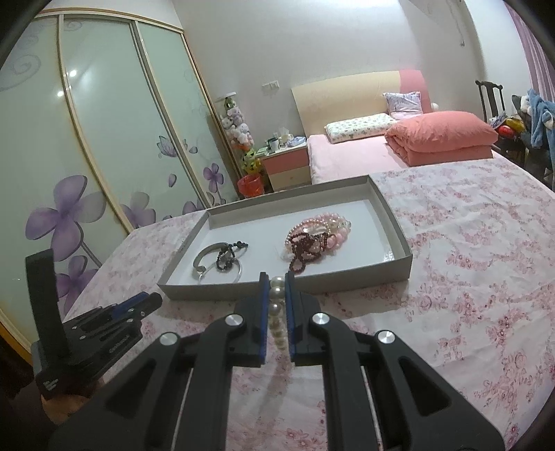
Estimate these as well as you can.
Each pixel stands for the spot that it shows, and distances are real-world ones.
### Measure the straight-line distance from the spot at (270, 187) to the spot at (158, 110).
Straight-line distance, the spot at (270, 187) to the spot at (158, 110): 1.41 metres.

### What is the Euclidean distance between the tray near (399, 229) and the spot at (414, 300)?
As the crow flies, the tray near (399, 229) to the spot at (414, 300) is 0.08 metres.

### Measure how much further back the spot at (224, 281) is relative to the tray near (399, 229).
The distance from the camera to the spot at (224, 281) minus the distance to the tray near (399, 229) comes out to 0.07 metres.

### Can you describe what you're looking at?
I see a bedroom with a pale, speckled surface in front of me holding a shallow tray of bracelet-like items, with black equipment close by and a pink bed behind.

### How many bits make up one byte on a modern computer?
Eight bits

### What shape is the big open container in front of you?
Rectangular

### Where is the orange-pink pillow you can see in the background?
It is on the bed.

